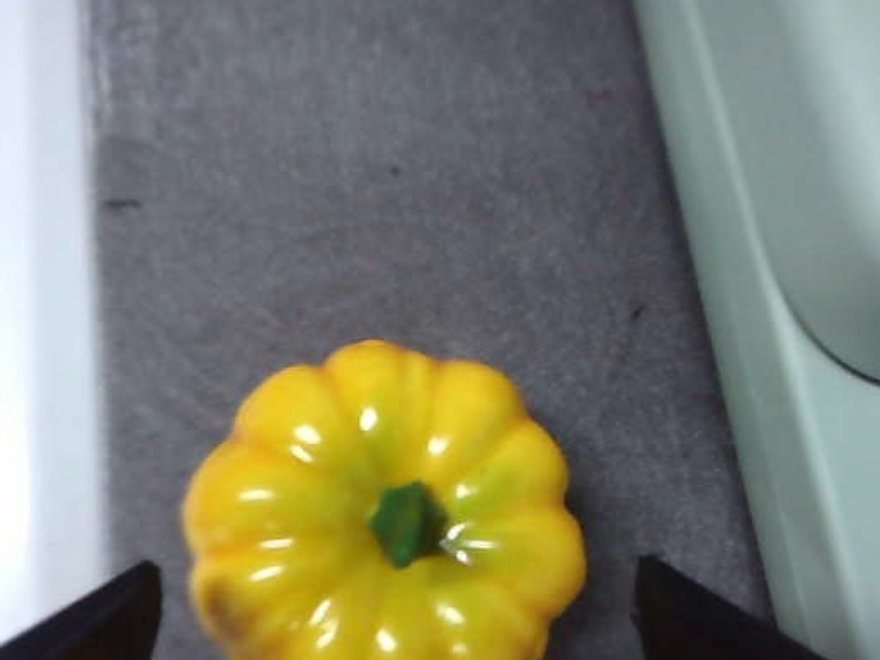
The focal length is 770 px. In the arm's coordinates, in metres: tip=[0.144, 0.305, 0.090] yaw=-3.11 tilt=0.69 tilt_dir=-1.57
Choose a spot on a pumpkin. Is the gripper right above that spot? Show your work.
Pumpkin: pixel (385, 543)
Where the gripper would land: (399, 592)
Error right in the image ≈ -0.003 m
Error up in the image ≈ 0.009 m
Image right, in the arm's axes = (cos(yaw), sin(yaw)) = (cos(-3.11), sin(-3.11)) = (-1.000, -0.032)
Image up, in the arm's axes = (-sin(yaw), cos(yaw)) = (0.032, -1.000)
Move = error right · image right + error up · image up = -0.003 · (-1.000, -0.032) + 0.009 · (0.032, -1.000) = (0.003, -0.009) m
Goal = tip + move = (0.144, 0.305) + (0.003, -0.009) = (0.147, 0.296) m
Distance to move = √(0.003² + (-0.009)²) = 0.009 m
Lined up (within 0.02 m)? 0.009 < 0.02, so yes
